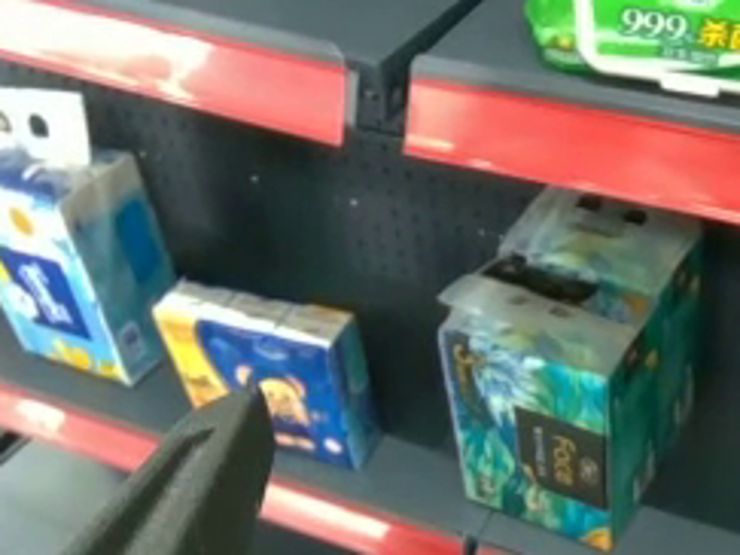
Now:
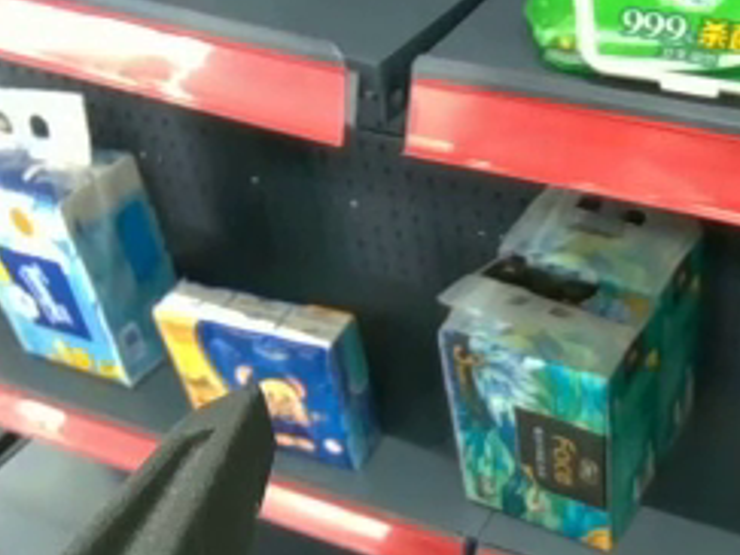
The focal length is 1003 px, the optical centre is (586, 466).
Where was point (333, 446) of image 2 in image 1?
[333, 446]
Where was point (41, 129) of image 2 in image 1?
[40, 128]
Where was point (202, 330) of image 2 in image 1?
[202, 330]
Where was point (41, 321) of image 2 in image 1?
[40, 321]
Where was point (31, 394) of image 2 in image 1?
[31, 394]
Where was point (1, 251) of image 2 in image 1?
[0, 250]
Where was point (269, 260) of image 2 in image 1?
[269, 260]
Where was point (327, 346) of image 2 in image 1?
[327, 345]
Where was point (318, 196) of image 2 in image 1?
[317, 196]
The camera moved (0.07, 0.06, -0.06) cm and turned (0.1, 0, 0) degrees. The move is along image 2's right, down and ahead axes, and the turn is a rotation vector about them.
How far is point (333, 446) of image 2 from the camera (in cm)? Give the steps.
Same point in image 1: (333, 446)
Lens distortion: small
Without the rotation = (333, 446) rotated by (-0.1, 0, 0) degrees = (333, 448)
Parallax in y = 448 - 446 = 2 px, too small to triangulate
Depth ≈ 79.2 cm
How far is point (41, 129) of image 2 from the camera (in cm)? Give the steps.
Same point in image 1: (40, 128)
Lens distortion: small
Without the rotation = (40, 128) rotated by (-0.1, 0, 0) degrees = (40, 130)
Parallax in x = 40 - 41 = -1 px, too small to triangulate
Depth ≈ 78.3 cm
